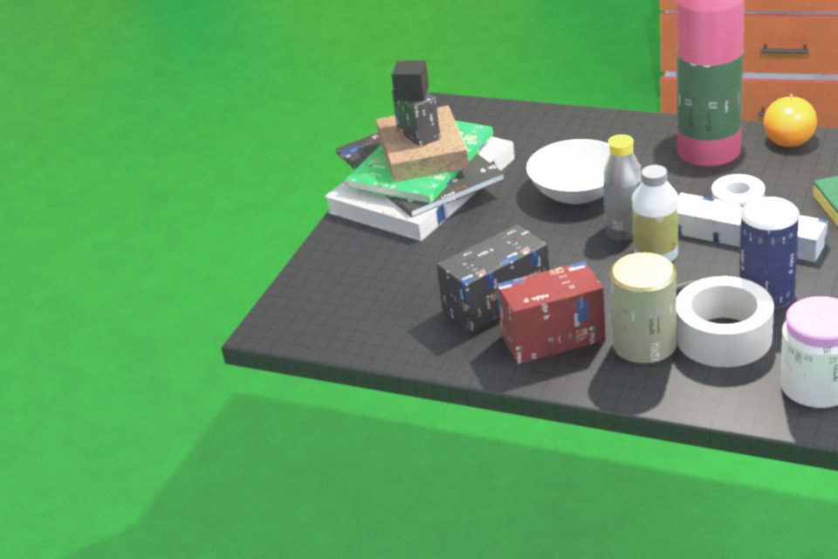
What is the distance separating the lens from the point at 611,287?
5.230 ft

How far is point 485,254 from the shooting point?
5.629 ft

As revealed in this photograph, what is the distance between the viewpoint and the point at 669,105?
353.9 centimetres

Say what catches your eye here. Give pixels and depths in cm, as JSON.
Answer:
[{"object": "box", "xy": [426, 156], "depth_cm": 190.2}]

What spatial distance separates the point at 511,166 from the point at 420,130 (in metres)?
0.17

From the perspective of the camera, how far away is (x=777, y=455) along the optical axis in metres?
1.51

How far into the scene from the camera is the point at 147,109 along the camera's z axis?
4.03m

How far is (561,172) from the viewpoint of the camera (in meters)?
1.97

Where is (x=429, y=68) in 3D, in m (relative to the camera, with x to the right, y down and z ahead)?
(0.031, -0.605, 4.045)

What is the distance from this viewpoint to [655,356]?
1.61 meters

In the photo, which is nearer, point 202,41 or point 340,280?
point 340,280

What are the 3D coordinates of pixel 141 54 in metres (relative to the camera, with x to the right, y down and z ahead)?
(-0.854, -0.692, 4.340)

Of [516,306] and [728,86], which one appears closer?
[516,306]

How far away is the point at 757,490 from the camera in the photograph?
8.335 feet

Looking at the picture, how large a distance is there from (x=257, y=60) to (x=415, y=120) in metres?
2.40

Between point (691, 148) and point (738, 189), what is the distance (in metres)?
0.10

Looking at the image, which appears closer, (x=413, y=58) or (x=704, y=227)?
(x=704, y=227)

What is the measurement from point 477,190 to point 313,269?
25.0 cm
